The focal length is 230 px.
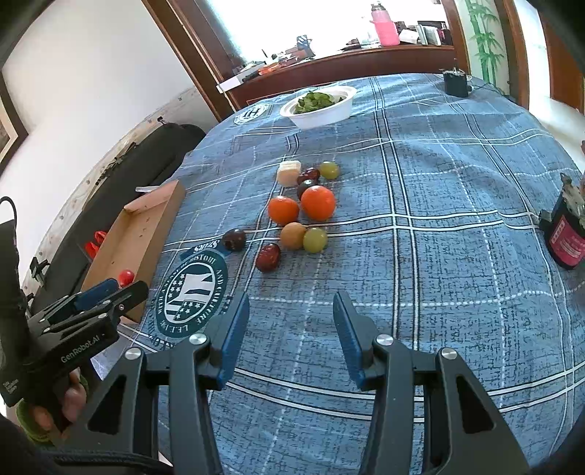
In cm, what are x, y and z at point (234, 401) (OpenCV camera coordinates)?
(-4.4, 12.8, 14.2)

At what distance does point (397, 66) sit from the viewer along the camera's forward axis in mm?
525

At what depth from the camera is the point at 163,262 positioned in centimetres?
30.7

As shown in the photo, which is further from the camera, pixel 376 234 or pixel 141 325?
pixel 141 325

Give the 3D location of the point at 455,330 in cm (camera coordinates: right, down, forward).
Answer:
(11.2, 6.1, 11.4)

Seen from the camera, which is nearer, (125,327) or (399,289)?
(399,289)

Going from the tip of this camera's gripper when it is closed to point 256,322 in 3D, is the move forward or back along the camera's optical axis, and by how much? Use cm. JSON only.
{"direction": "forward", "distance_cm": 5.6}

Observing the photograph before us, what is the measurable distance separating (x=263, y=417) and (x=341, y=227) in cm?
18.1

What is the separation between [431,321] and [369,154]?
227 mm

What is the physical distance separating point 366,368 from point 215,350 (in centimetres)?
5.4

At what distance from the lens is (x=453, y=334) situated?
0.113 meters

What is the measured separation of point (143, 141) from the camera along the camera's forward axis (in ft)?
3.582

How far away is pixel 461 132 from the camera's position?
0.751 feet

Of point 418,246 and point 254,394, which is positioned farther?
point 418,246

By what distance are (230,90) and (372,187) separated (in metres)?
1.200

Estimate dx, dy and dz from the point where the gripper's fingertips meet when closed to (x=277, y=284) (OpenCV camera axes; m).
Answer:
(-0.013, 0.003, 0.074)

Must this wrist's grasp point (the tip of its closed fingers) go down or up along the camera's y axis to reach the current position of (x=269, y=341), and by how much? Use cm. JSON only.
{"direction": "down", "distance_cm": 4.4}

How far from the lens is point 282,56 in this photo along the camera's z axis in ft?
2.682

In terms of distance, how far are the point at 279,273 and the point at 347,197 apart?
110 mm

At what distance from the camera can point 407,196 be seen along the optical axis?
0.204 metres

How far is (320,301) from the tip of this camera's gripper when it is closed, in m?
0.052

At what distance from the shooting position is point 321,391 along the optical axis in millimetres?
128

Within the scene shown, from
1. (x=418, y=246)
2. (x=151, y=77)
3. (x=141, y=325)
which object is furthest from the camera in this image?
(x=151, y=77)

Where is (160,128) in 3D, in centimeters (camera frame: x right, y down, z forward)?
(-81.0, -70.5, 111.5)

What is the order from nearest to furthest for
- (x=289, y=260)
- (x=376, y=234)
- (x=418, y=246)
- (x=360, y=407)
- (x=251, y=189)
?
(x=360, y=407) < (x=418, y=246) < (x=376, y=234) < (x=289, y=260) < (x=251, y=189)

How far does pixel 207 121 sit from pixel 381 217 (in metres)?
1.678

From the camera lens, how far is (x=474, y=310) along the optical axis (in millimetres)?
115
